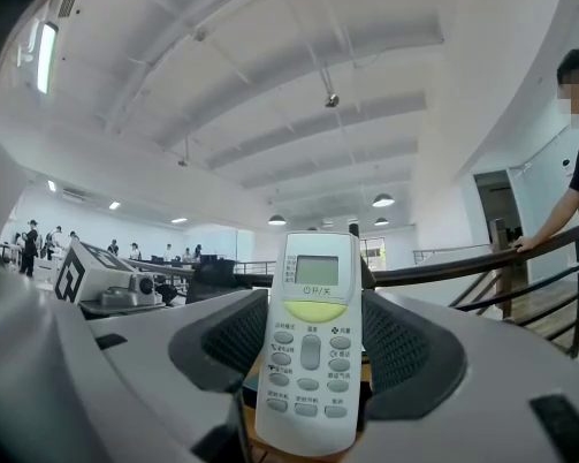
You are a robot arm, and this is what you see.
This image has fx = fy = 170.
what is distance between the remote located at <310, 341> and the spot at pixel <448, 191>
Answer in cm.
approx. 398.8 centimetres
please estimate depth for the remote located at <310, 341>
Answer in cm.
approx. 8.7 centimetres
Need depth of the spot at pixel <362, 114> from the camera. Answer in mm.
approx. 2678 millimetres
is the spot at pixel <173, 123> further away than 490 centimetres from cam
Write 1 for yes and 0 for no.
0
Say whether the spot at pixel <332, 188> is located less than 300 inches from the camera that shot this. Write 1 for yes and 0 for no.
1
